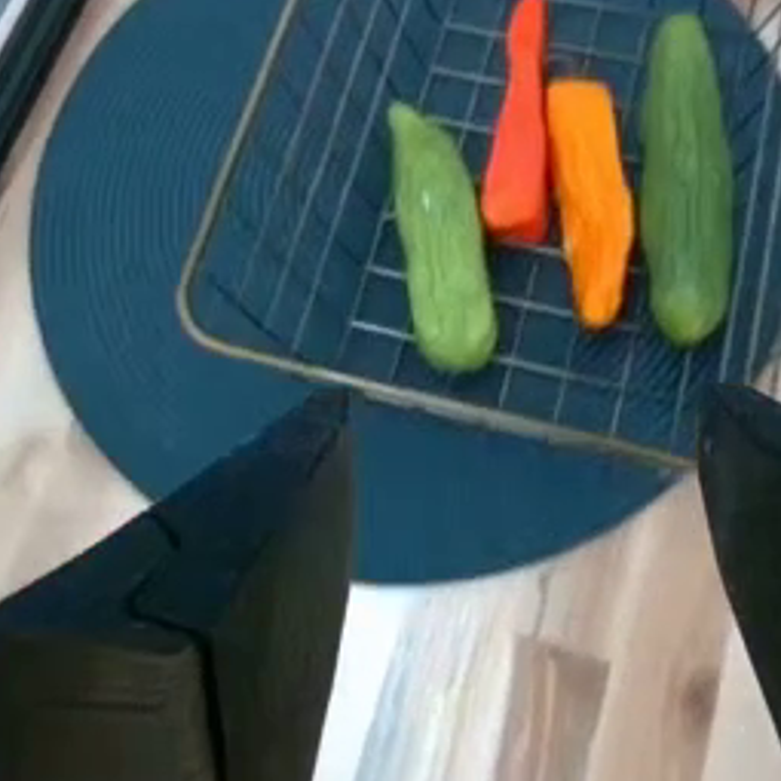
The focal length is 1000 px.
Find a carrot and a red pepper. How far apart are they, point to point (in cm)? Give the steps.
Carrot: at (589, 197), depth ~ 45.3 cm
Red pepper: at (516, 114), depth ~ 47.1 cm
Gap in the image plane ~ 5.1 cm
Depth gap = 47.1 - 45.3 = 1.8 cm
Distance = sqrt(gap in the image plane**2 + depth gap**2) = sqrt(5.1**2 + 1.8**2) = 5.4 cm
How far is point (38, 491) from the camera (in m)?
0.453
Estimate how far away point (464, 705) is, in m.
0.405
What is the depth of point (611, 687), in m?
0.403
